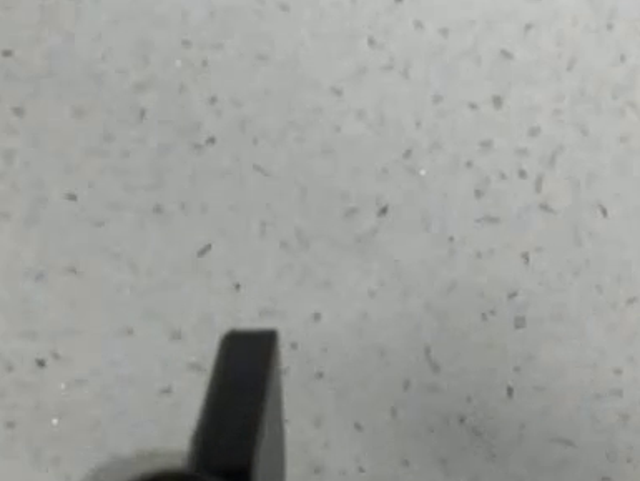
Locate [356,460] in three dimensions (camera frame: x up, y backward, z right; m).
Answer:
(-0.051, -0.280, 0.009)

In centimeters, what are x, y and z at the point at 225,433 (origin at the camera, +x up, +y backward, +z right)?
(-2.1, -13.2, -1.0)

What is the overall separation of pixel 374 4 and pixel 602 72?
0.175 ft

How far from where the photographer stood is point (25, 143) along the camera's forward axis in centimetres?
26.0

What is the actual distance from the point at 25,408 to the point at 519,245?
11.6 centimetres

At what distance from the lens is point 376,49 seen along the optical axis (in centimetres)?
26.2

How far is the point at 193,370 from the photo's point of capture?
27.3 cm

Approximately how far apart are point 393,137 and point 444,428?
0.227ft

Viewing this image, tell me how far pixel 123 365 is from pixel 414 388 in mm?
66

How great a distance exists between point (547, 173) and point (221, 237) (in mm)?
74

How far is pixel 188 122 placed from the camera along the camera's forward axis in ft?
0.86

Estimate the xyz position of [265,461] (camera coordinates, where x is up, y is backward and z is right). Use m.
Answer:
(-0.024, -0.134, -0.006)

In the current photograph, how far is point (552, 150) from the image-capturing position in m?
0.27

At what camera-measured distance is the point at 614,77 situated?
0.880 feet

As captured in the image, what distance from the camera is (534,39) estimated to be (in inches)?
10.43

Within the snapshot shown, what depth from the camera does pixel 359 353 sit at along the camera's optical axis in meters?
0.28

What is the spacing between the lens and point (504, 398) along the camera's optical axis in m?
0.28
